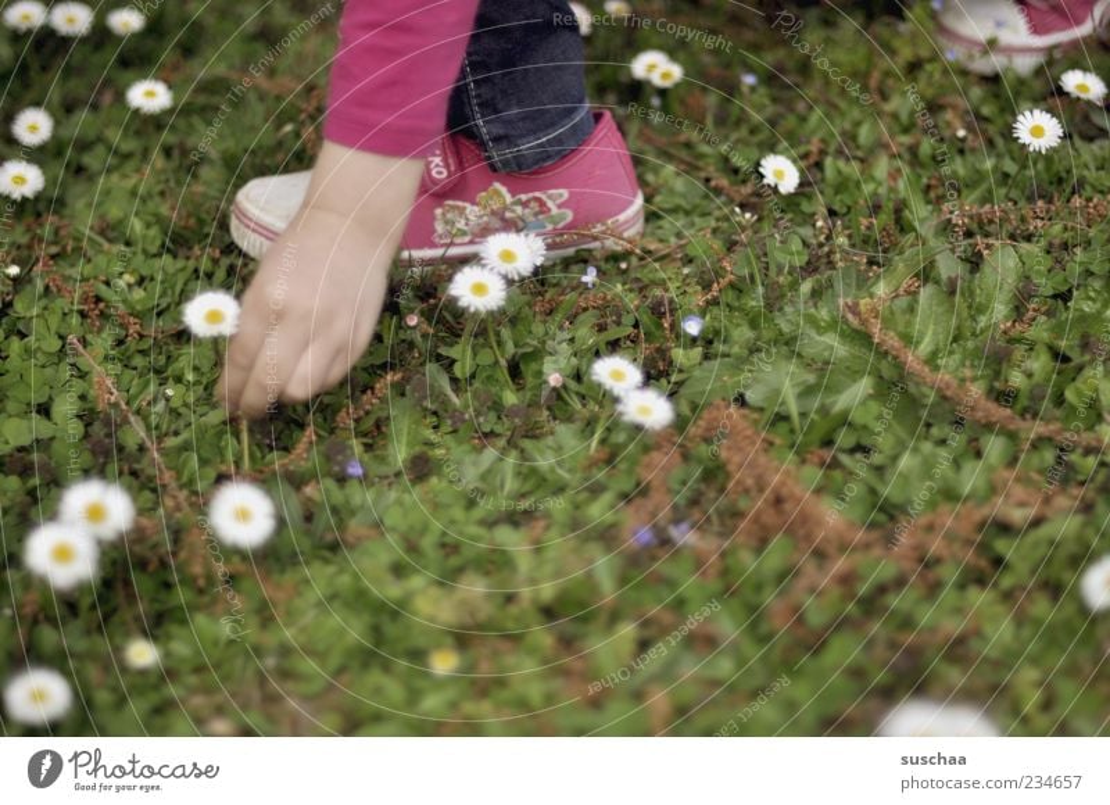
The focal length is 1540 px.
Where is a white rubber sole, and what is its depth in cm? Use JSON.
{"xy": [419, 257], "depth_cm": 63.3}
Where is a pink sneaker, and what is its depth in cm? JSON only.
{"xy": [482, 203], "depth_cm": 64.6}
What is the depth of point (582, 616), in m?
0.532
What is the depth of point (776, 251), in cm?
63.3
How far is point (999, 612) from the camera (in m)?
0.531
